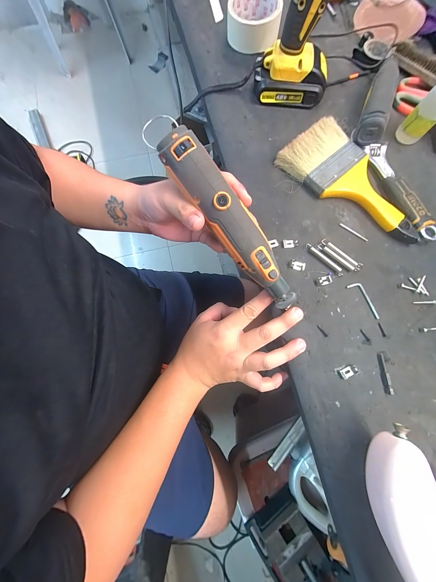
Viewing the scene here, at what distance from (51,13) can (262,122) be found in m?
2.18

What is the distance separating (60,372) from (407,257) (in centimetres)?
44.7

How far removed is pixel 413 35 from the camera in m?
0.38

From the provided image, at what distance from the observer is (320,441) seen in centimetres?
24.5

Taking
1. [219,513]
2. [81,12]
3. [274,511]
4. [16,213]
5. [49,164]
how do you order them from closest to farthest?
1. [16,213]
2. [49,164]
3. [219,513]
4. [274,511]
5. [81,12]

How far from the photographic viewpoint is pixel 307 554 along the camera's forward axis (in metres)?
0.49

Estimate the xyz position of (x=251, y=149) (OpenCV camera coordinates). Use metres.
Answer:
(0.054, -0.225, 0.327)

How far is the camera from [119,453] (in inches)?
10.05

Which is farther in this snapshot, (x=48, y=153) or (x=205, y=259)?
(x=205, y=259)

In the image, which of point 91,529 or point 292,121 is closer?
point 91,529

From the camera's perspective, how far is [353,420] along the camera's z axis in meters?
0.25

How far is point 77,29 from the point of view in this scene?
138.6 centimetres

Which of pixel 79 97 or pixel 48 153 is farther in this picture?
pixel 79 97

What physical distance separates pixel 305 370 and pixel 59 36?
2.47 m

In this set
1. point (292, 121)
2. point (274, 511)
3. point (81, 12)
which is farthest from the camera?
point (81, 12)

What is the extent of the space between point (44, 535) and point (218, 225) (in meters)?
0.34

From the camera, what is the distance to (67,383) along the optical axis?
19.5cm

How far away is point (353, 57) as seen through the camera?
0.35m

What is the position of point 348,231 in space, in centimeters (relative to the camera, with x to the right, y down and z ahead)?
(19.0, -8.7, 29.9)

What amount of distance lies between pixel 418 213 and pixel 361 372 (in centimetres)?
23.7

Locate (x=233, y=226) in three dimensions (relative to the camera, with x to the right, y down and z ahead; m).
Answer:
(0.017, -0.070, 0.220)

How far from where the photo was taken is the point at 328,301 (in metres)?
0.28

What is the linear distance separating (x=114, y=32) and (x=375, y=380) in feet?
7.54
